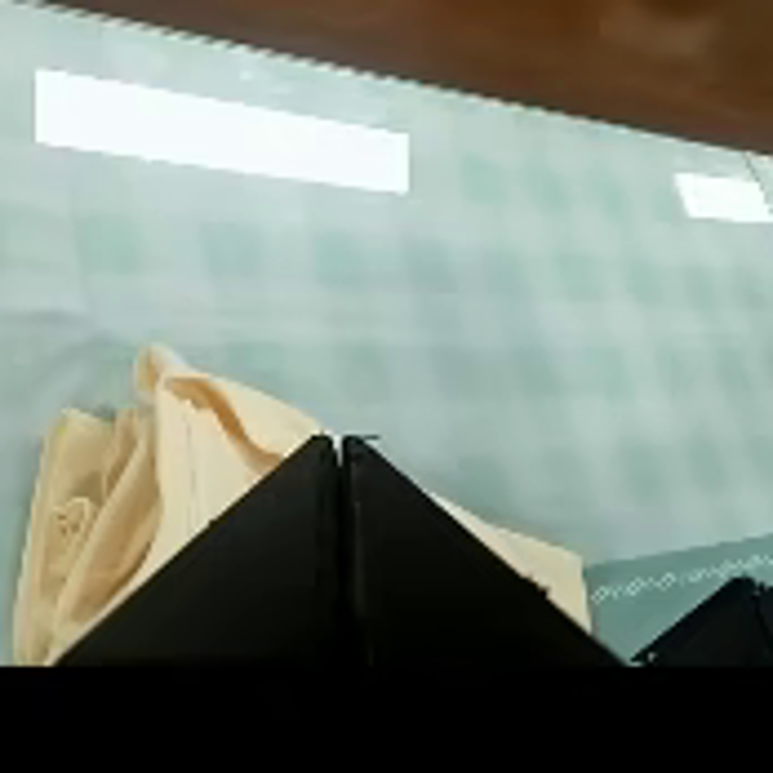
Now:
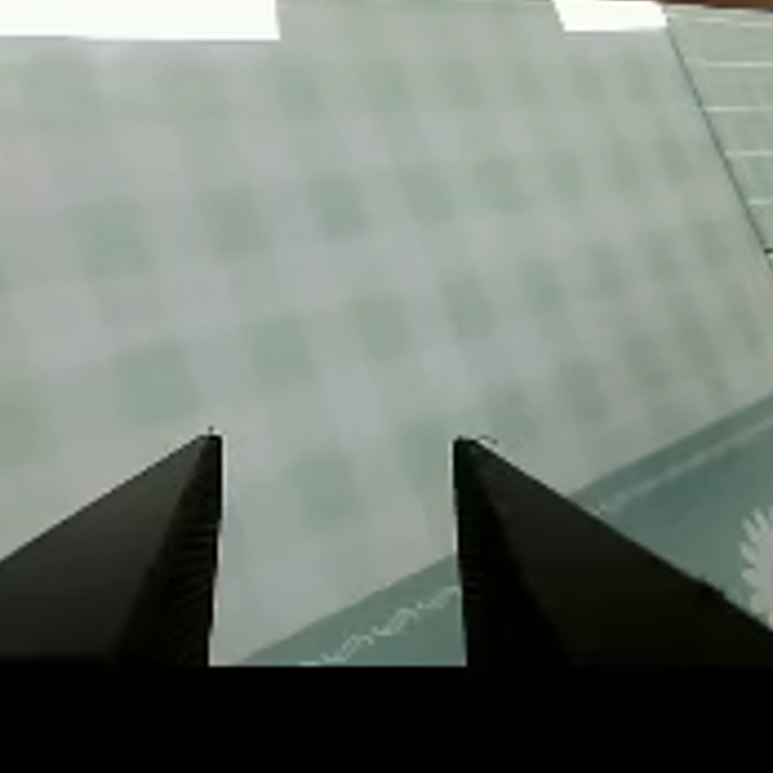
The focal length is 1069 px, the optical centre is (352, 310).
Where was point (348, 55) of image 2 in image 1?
[453, 150]
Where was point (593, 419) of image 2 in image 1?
[645, 498]
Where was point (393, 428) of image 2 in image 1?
[454, 461]
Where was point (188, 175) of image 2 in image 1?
[303, 220]
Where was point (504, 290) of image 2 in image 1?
[571, 368]
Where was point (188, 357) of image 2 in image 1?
[282, 363]
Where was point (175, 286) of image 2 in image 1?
[279, 304]
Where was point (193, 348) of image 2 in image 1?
[287, 356]
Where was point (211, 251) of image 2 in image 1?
[313, 282]
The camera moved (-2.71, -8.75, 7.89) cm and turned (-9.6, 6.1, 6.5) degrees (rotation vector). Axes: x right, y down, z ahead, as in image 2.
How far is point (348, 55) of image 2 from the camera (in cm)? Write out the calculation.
In image 1: (453, 150)
Lens distortion: small
With the camera's turn undone = (453, 150) rotated by (9.6, -6.1, -6.5) degrees = (311, -43)
Disparity in y = -43 - 55 = -98 px
Pixels from centre = -43 - 310 = -353 px
Depth = (focal length · move down - pixels from centre · move ahead) / disparity = (1069 · (-8.75) - (-353) · 7.89) / (-98) = (-9353.75 - (-2785.17)) / (-98) = -6568.58 / (-98) = 67.0 cm
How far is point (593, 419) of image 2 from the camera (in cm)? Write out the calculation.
In image 1: (645, 498)
Lens distortion: small
With the camera's turn undone = (645, 498) rotated by (9.6, -6.1, -6.5) degrees = (531, 288)
Disparity in y = 288 - 419 = -131 px
Pixels from centre = 288 - 310 = -22 px
Depth = (focal length · move down - pixels from centre · move ahead) / disparity = (1069 · (-8.75) - (-22) · 7.89) / (-131) = (-9353.75 - (-173.58)) / (-131) = -9180.17 / (-131) = 70.1 cm
